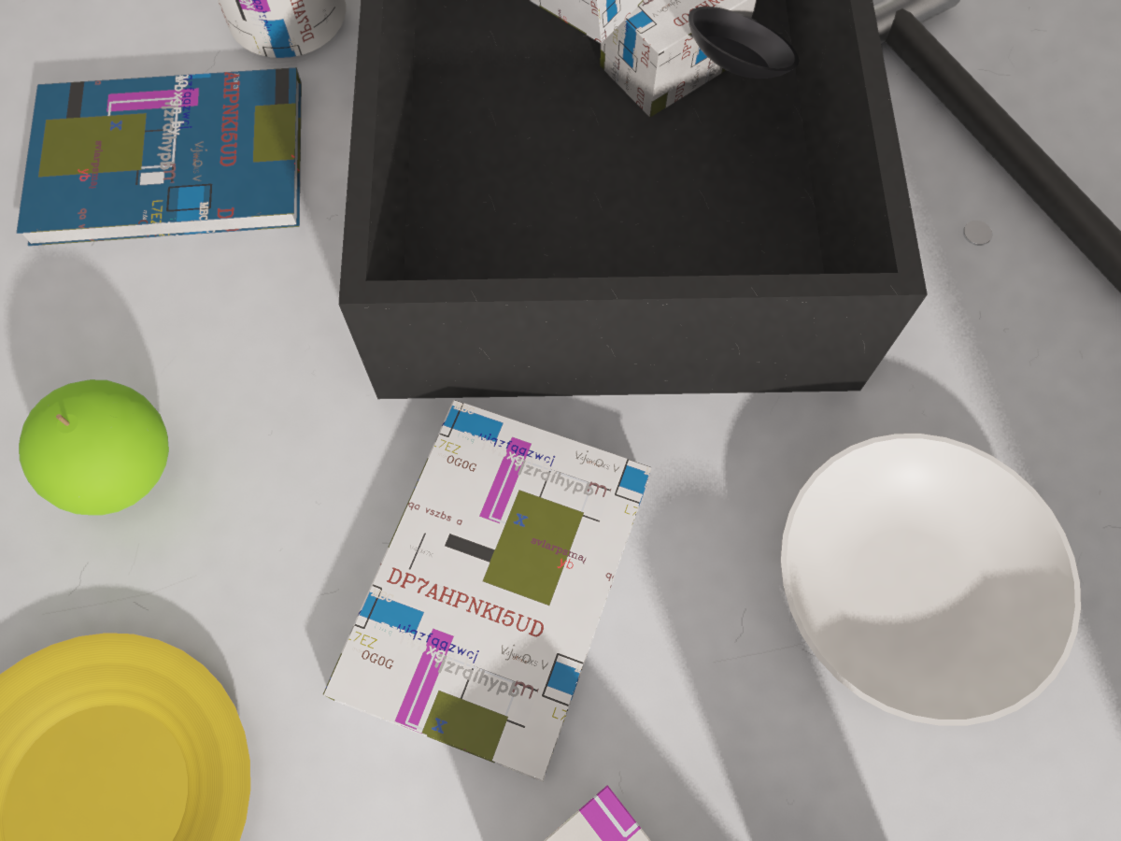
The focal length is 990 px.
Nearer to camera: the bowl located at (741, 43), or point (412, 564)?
Point (412, 564).
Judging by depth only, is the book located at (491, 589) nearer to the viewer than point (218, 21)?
Yes.
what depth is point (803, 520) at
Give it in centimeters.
Roughly 55.8 centimeters.
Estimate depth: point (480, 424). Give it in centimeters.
Roughly 58.0 centimeters.
